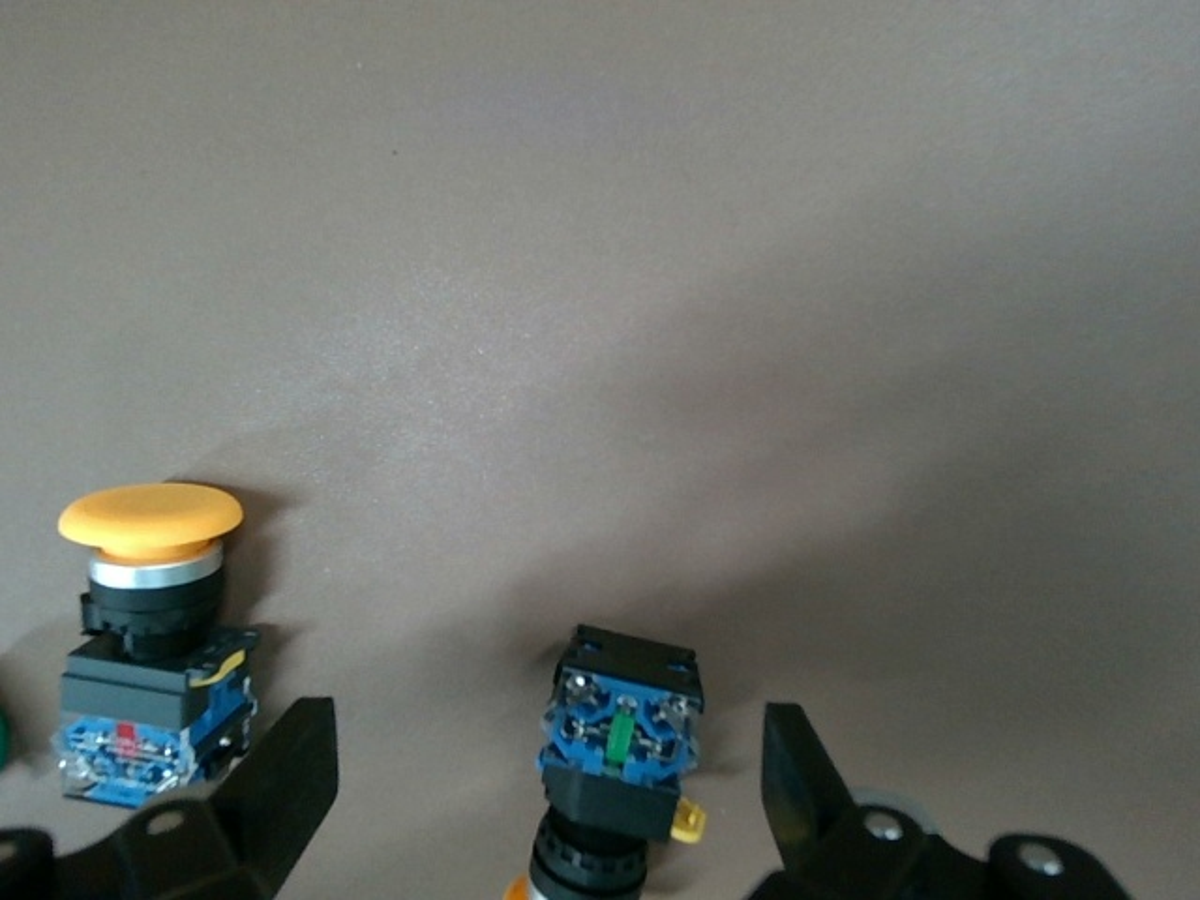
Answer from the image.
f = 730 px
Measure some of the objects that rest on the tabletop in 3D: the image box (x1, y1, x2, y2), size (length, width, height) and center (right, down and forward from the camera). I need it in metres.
yellow push button switch: [58, 482, 244, 566]; [0.033, 0.016, 0.036]; [-0.105, 0.017, 0.181] m

